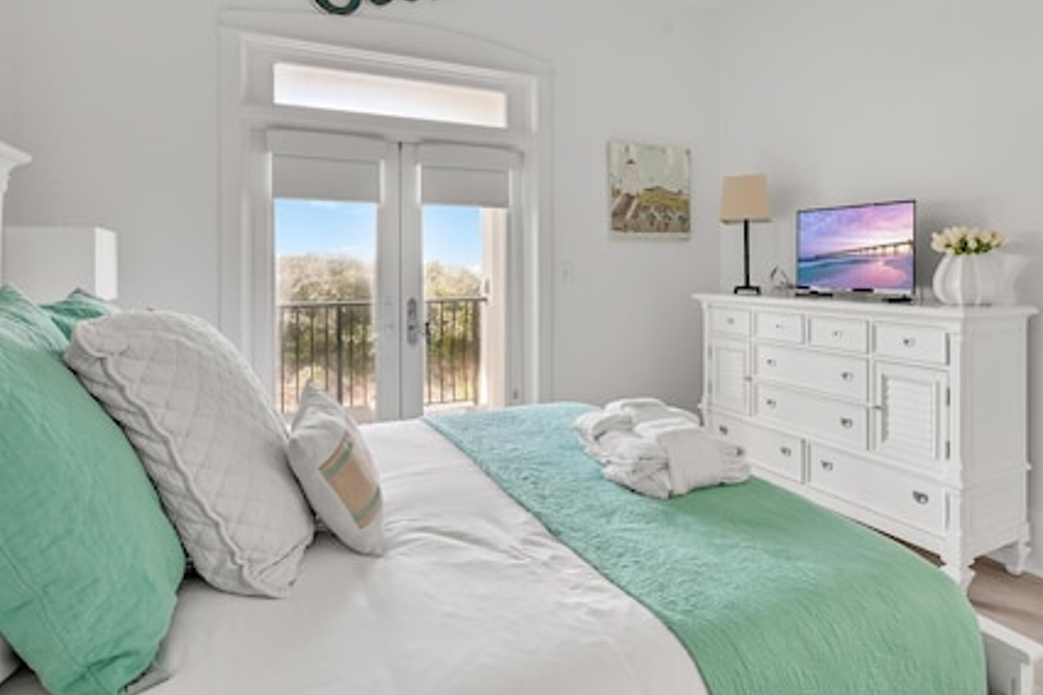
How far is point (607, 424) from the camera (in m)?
1.871
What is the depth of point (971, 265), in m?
2.645
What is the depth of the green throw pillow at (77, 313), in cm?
138.5
